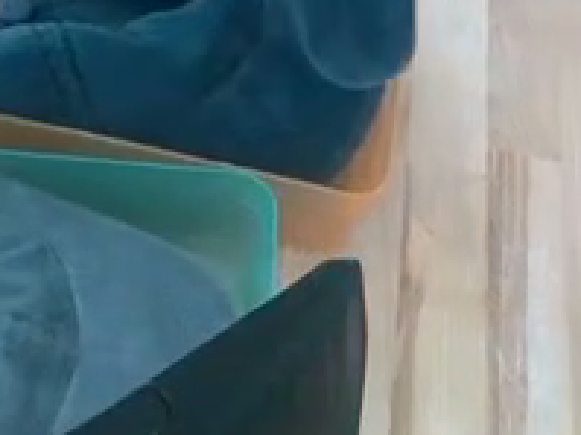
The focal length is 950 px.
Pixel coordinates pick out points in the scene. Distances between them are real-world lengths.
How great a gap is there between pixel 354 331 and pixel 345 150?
14.57 inches

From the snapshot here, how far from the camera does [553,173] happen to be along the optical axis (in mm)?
549

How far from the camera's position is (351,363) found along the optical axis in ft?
0.328

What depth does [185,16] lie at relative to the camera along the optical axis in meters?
0.445

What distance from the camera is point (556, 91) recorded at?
0.581 metres

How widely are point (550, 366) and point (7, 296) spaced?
0.272m

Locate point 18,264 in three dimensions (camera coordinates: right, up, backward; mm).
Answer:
(-92, -15, -356)

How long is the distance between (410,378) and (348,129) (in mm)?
126

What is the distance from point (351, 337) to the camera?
0.326ft

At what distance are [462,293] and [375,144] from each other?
0.303 feet

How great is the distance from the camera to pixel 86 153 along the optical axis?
43.3 centimetres

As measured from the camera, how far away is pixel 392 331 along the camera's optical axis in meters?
0.480

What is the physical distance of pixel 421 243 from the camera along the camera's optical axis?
1.670ft

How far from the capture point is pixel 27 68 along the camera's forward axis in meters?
0.421

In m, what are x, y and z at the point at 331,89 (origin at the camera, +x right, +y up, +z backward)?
(0.022, 0.064, -0.471)

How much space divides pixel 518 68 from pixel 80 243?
31.2 centimetres

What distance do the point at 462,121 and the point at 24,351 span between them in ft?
0.995

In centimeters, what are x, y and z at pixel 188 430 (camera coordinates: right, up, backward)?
(-0.7, -1.5, -7.2)
